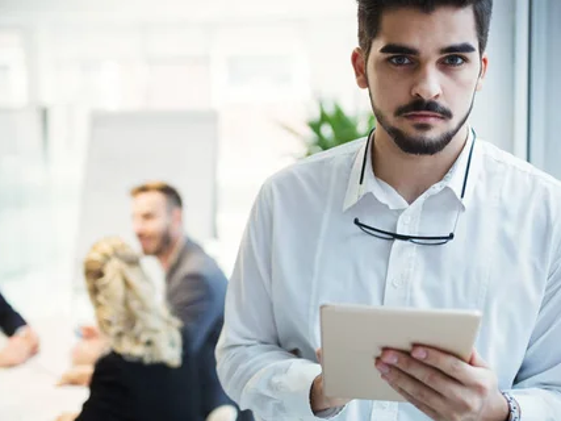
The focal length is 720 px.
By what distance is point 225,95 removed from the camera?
253cm

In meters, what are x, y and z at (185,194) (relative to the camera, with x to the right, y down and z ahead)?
(-0.33, -0.06, 2.53)

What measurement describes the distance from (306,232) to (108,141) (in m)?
1.37

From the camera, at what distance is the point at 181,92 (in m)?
2.54

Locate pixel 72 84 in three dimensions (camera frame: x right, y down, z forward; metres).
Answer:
(-0.74, -0.45, 2.54)

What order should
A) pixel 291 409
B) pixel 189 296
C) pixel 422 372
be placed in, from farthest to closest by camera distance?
pixel 189 296 > pixel 291 409 > pixel 422 372

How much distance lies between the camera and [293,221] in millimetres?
1395

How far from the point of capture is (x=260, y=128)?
2.53 metres

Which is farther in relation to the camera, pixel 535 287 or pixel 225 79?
pixel 225 79

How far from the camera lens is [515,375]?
1299 millimetres

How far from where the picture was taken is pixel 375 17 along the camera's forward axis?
1278 mm

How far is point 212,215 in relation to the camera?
253 centimetres

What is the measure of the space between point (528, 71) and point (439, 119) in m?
0.85

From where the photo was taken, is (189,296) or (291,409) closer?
(291,409)

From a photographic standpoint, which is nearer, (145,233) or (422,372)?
(422,372)

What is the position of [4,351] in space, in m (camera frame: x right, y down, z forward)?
(-0.96, 0.49, 2.47)

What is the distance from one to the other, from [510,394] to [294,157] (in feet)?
4.73

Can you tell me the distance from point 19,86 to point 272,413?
1.73 m

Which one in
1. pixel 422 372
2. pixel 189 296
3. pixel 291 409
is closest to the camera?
pixel 422 372

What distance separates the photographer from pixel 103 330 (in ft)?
8.23

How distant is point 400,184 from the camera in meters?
1.35

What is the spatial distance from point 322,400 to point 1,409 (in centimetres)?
165

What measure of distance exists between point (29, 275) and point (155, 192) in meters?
0.54
